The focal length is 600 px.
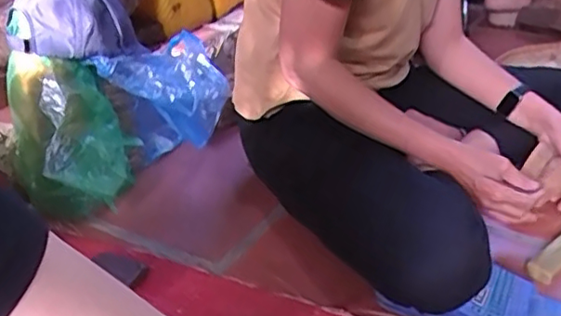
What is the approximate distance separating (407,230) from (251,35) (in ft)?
1.210

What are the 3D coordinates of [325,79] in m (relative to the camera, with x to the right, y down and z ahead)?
(0.060, -0.104, 0.800)

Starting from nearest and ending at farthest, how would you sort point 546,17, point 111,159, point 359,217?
point 359,217 → point 111,159 → point 546,17

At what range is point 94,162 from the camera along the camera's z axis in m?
0.861

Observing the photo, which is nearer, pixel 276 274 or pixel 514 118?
pixel 276 274

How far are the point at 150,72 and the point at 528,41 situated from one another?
3.220 feet

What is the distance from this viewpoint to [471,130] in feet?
3.225

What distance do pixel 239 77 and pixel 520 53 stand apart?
0.915 m

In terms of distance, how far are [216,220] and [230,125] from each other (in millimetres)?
217

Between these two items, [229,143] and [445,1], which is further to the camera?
[229,143]

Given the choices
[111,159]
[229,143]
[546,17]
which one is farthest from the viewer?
[546,17]

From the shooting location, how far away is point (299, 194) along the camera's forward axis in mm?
877

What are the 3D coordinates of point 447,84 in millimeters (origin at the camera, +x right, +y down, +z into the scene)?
(273, -121, 983)

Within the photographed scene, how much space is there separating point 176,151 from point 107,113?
21.9cm

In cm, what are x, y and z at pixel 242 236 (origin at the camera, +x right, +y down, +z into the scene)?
(-5.7, 11.9, 91.3)

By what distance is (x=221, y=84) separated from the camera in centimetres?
94.7

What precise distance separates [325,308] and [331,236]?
0.114 m

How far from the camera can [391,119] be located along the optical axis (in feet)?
2.653

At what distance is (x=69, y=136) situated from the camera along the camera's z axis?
2.732ft

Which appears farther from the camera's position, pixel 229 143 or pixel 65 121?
pixel 229 143

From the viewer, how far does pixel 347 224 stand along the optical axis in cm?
79.0

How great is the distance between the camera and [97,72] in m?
0.869

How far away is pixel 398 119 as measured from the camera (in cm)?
81.0
